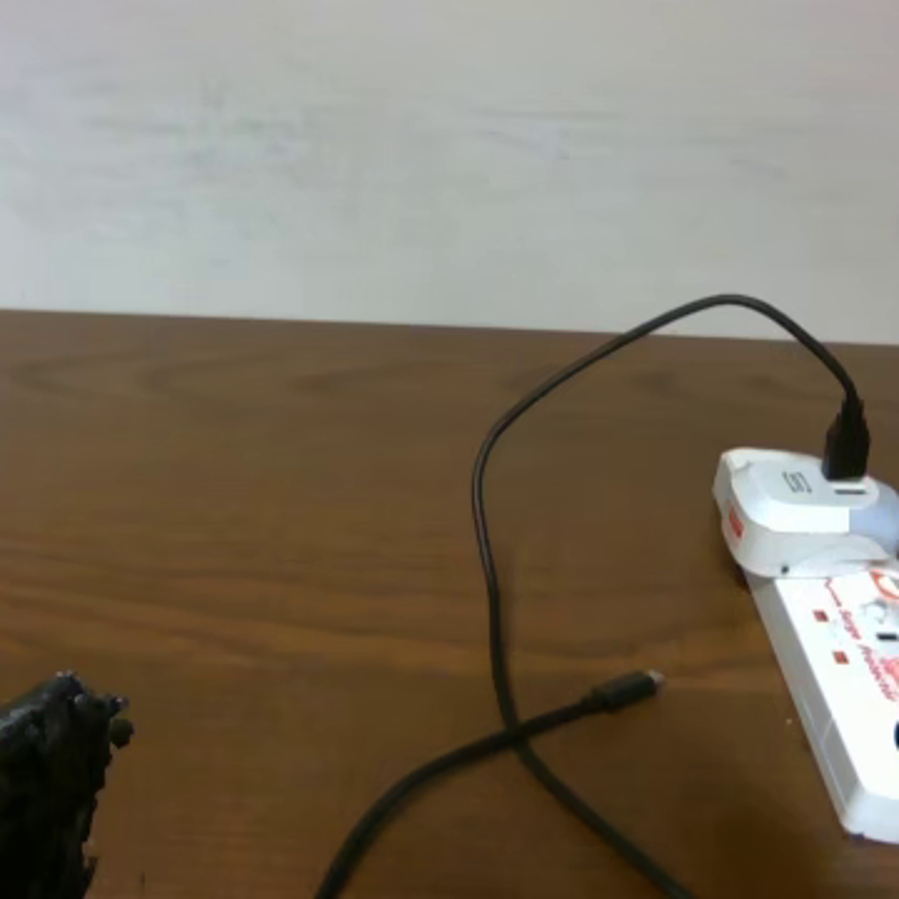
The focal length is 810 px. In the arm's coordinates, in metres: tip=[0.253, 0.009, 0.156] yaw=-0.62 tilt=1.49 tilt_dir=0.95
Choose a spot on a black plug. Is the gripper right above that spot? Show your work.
Black plug: at (847, 445)
Where the gripper would land: below the picture
Gap right in the picture ≈ 0.152 m
Gap up in the picture ≈ 0.229 m
Picture right, in the arm's axes = (cos(yaw), sin(yaw)) = (cos(-0.62), sin(-0.62)) = (0.814, -0.581)
Picture up, in the arm's axes = (-sin(yaw), cos(yaw)) = (0.581, 0.814)
Move = gap right × picture right + gap up × picture up = 0.152 × (0.814, -0.581) + 0.229 × (0.581, 0.814) = (0.257, 0.098) m
New position = tip + move = (0.253, 0.009) + (0.257, 0.098) = (0.510, 0.107) m
Length of the move = √(0.257² + 0.098²) = 0.275 m
Lined up (within 0.02 m)? 0.275 ≥ 0.02, so no
